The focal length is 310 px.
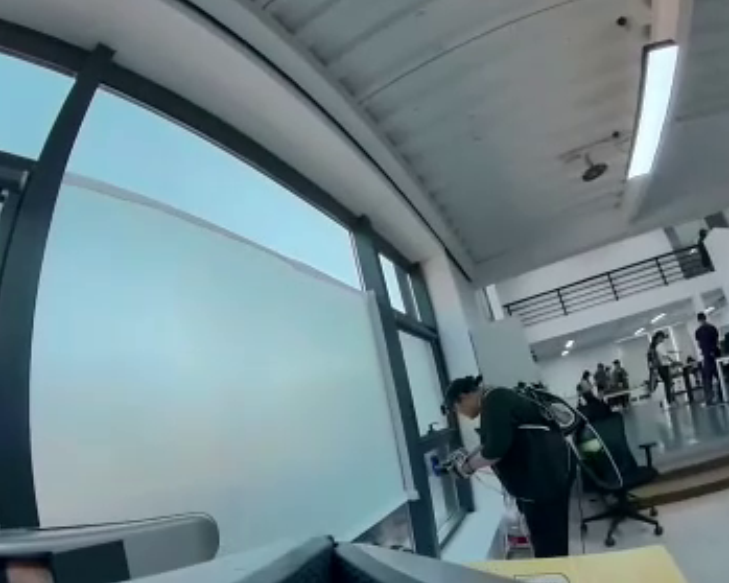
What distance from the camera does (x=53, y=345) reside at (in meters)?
0.530

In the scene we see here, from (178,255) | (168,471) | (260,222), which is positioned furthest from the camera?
(260,222)

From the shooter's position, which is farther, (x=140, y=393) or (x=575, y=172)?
(x=575, y=172)

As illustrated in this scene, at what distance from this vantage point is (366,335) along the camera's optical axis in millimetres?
1772

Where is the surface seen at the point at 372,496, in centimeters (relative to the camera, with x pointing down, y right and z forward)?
(92.4, 5.2, 123.5)

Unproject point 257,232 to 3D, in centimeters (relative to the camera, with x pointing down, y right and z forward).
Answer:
(-26.7, -45.5, 136.6)

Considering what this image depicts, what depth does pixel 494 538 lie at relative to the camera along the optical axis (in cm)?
147.6

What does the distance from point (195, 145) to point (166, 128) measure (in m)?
0.140

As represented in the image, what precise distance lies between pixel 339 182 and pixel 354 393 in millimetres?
1213

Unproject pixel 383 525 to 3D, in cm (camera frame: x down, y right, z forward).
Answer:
(112.4, 11.3, 125.5)

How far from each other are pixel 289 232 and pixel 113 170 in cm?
83.3

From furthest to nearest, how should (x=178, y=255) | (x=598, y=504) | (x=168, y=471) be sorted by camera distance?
(x=598, y=504) > (x=178, y=255) > (x=168, y=471)

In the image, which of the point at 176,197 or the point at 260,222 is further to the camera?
the point at 260,222

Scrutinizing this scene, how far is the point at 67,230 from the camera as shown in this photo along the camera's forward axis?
668 millimetres

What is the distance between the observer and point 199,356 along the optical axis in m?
0.854

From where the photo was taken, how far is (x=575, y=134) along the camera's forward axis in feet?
6.926

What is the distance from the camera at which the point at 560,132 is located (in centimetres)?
209.7

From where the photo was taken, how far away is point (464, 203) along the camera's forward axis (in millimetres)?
2756

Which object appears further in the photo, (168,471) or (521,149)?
(521,149)

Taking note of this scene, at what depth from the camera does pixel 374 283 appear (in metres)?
1.988

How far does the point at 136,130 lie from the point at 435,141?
67.38 inches

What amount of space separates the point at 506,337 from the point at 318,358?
1714mm

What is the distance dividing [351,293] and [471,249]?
214.2cm
